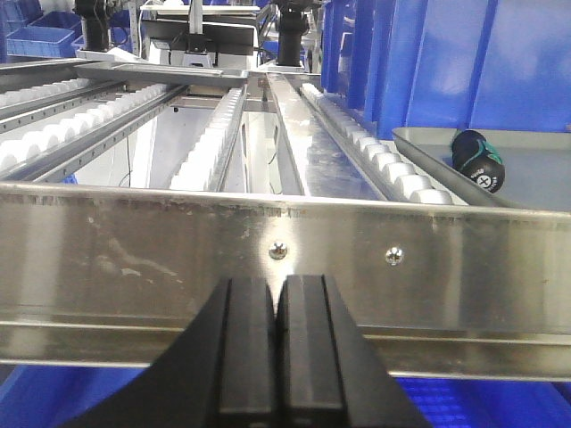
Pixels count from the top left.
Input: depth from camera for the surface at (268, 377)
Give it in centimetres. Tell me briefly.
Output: From the lens, the surface at (268, 377) is about 7.4 cm away.
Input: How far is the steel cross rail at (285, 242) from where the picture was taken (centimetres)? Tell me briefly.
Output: The steel cross rail at (285, 242) has a depth from the camera of 20.8 cm.
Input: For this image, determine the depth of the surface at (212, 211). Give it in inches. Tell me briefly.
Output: The depth of the surface at (212, 211) is 8.1 in.
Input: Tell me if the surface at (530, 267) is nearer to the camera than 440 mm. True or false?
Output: true
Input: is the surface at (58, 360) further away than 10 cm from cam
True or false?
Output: true
